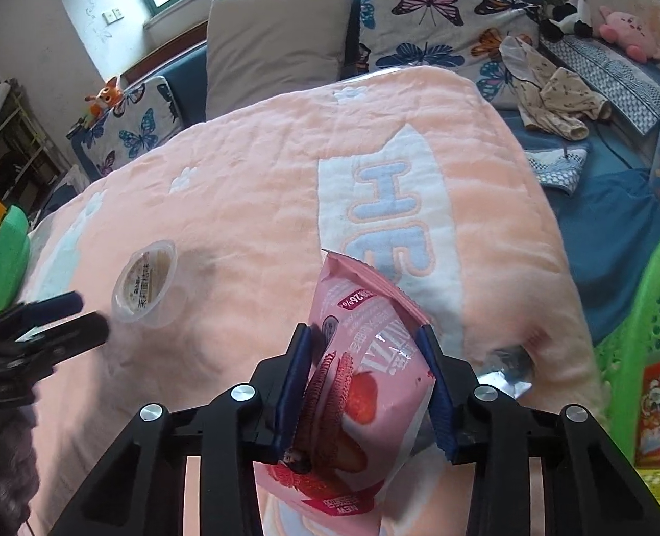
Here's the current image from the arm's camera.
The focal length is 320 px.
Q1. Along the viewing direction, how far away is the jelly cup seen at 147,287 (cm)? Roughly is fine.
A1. About 21 cm

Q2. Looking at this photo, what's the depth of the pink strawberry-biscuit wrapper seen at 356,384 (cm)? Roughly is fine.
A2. About 9 cm

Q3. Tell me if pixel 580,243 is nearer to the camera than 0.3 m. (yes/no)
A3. No

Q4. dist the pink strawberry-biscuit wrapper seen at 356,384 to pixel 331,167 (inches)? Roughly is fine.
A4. About 8 in

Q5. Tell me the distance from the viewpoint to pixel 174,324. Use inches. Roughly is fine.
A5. About 8 in

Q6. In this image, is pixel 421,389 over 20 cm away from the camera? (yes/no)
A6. No

